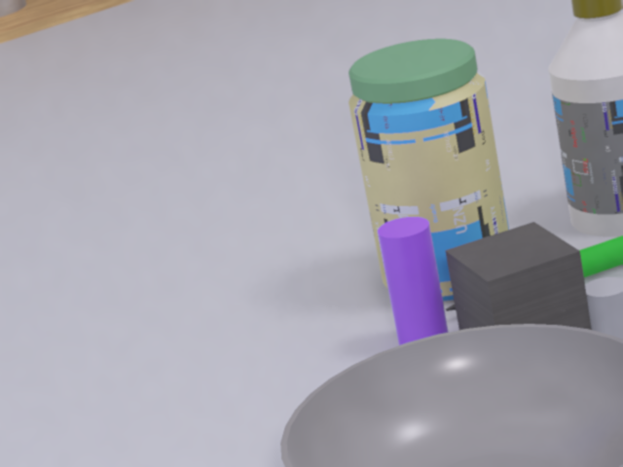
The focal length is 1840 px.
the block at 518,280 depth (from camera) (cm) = 97
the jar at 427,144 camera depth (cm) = 104
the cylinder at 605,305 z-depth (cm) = 98
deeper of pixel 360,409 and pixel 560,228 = pixel 560,228
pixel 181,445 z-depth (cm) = 98
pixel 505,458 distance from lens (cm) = 89
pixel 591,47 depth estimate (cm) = 109
